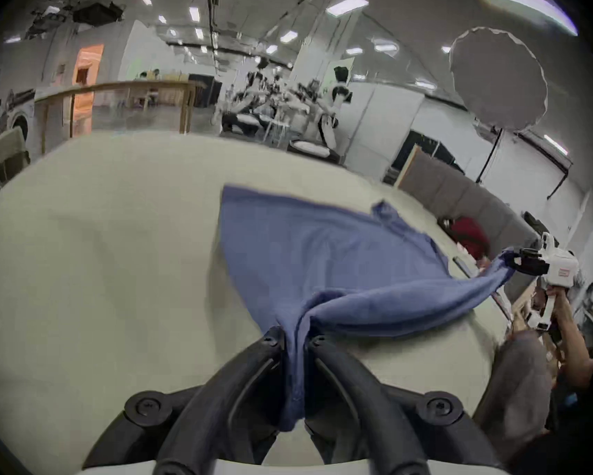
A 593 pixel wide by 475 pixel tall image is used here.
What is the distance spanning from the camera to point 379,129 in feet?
8.857

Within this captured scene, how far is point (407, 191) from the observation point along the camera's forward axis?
1245 millimetres

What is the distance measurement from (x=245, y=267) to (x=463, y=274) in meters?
0.752

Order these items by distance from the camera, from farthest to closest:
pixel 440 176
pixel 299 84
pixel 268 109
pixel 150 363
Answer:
1. pixel 268 109
2. pixel 299 84
3. pixel 440 176
4. pixel 150 363

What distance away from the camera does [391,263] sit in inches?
13.94

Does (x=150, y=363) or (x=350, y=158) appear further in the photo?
(x=350, y=158)

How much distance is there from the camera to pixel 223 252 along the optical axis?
249 millimetres

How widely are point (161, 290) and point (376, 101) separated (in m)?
3.754

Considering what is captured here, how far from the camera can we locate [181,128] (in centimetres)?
128.8

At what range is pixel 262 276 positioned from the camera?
0.774 ft

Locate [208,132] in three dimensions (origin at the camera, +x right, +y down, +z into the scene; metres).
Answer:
(-1.550, -1.887, 2.960)

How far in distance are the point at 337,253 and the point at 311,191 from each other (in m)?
0.305

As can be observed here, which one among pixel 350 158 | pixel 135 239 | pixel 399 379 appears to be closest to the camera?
pixel 399 379

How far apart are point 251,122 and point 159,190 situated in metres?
3.463

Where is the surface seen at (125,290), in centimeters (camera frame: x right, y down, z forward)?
(-18.1, 5.5, 15.2)

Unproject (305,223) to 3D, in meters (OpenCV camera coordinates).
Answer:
(0.017, -0.027, 0.376)

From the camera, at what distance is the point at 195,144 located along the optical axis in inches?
24.71

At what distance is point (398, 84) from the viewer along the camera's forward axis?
611.2 centimetres

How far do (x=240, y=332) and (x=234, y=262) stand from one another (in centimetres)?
9.3

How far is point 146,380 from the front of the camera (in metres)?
0.098

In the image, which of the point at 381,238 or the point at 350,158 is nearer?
the point at 381,238

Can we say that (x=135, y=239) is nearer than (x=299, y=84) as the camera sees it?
Yes

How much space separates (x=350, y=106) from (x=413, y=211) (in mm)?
3353
